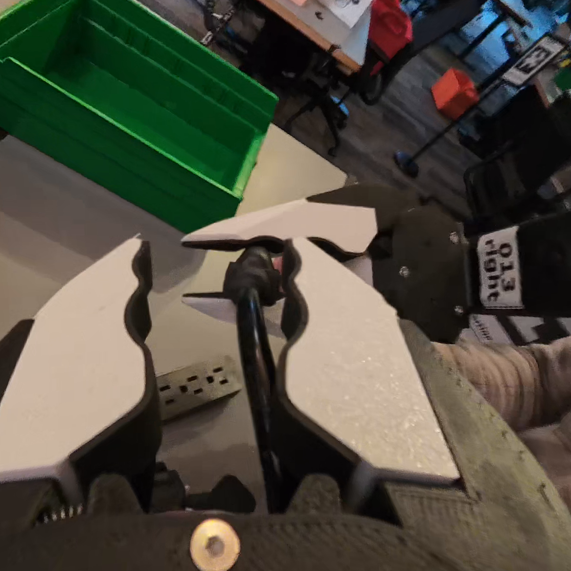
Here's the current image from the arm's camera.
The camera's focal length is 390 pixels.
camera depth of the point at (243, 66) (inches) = 68.1
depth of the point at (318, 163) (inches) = 27.4
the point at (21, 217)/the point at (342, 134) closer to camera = point at (21, 217)
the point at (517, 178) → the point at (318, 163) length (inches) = 89.3
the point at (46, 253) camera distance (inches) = 13.8
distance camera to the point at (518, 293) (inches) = 8.2
